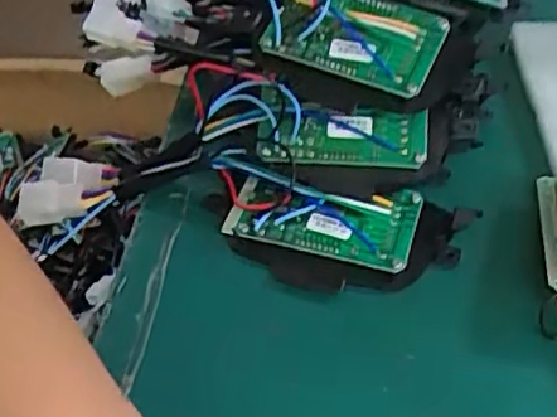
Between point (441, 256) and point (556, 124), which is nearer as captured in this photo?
point (441, 256)

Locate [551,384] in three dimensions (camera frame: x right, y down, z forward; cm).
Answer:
(10.3, 6.6, 29.2)

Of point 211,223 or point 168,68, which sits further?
point 168,68

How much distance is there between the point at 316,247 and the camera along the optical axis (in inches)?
13.21

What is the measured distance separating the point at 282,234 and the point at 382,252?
44 millimetres

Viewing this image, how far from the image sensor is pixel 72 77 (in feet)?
3.070

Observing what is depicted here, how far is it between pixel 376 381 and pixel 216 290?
8.2 cm

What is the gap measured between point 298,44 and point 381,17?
41 millimetres

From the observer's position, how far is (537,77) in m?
0.394

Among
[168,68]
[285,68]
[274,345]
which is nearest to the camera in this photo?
[274,345]

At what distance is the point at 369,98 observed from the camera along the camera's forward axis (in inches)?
13.43

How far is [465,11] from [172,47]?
157mm

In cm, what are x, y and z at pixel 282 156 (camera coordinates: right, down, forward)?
(0.2, -2.4, 35.1)

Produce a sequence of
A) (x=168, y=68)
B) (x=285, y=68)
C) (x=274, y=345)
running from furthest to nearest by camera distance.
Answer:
(x=168, y=68)
(x=285, y=68)
(x=274, y=345)

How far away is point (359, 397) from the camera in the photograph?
29.8 centimetres

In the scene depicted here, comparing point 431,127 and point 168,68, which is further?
point 168,68

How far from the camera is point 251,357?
1.057ft

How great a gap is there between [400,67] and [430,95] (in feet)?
0.059

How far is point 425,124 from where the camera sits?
33.7 cm

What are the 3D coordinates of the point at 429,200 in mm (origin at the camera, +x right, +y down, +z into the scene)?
(70, -3, 356)

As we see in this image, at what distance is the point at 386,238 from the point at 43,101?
0.754 meters

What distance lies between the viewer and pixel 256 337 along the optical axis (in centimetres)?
32.6

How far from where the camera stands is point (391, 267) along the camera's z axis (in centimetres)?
32.8
